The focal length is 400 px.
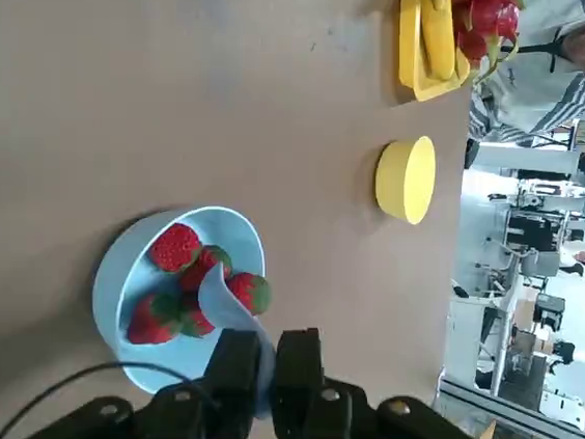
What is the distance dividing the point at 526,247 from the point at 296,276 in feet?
21.874

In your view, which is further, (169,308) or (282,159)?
(282,159)

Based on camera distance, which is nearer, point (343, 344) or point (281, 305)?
point (281, 305)

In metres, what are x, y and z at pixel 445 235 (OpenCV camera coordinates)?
(0.329, 0.034, 0.858)

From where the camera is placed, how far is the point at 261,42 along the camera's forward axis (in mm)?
321

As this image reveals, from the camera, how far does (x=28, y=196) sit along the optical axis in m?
0.206

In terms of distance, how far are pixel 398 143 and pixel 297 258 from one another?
226mm

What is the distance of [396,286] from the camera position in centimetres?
66.8

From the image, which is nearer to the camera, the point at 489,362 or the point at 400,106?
the point at 400,106

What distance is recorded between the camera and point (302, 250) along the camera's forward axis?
42.0 centimetres

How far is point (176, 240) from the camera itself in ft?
0.827

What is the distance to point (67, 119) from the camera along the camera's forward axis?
0.705ft

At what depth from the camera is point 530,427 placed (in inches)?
36.88

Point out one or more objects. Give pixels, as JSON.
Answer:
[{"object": "spoon", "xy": [225, 299]}, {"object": "blue bowl", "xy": [128, 281]}]

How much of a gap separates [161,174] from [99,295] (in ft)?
0.281

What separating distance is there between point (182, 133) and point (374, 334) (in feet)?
1.546

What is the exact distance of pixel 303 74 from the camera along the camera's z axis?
0.372 metres

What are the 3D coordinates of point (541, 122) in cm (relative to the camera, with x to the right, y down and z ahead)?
(75.9, -29.4, 120.5)
